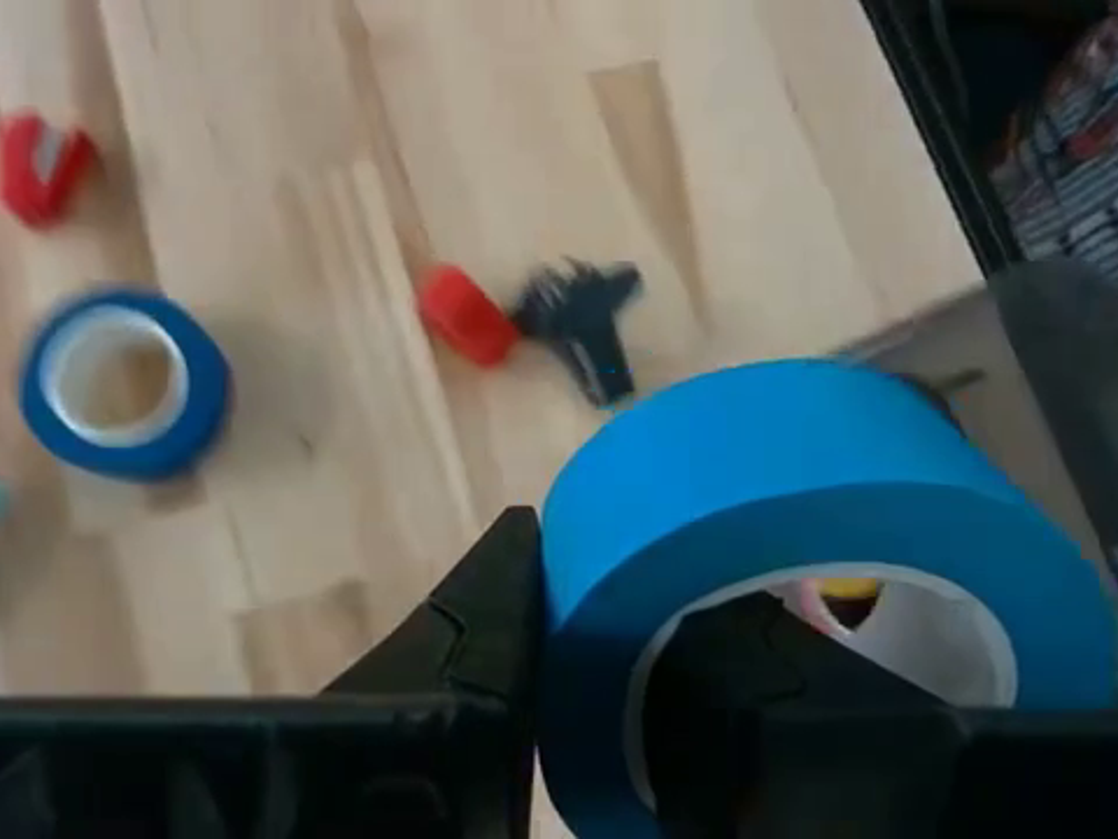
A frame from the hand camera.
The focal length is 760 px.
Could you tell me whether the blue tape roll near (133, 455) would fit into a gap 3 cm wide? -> No.
